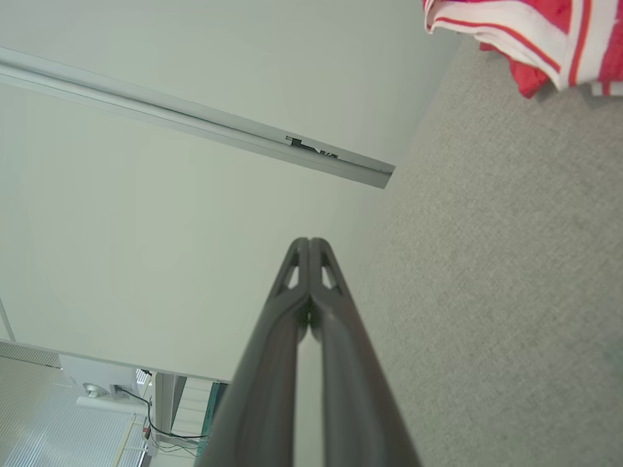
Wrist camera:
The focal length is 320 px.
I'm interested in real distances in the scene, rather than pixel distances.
1. Tell me the distance between the point at (464,295) and the point at (552,83). Roughly is fine.
About 15 centimeters.
2. Let me know the depth of the point at (561,331). Roughly is fine.
Roughly 15 centimeters.
3. Need to know the nearer one: the point at (350,21) or the point at (464,295).
The point at (464,295) is the nearer one.
4. How far would I have to move to get from the point at (233,241) to the point at (350,21) in a straight line? Roughly is fine.
My estimate is 59 centimeters.
5. The point at (50,327) is how far from the camera? Roughly is fine.
Around 109 centimeters.
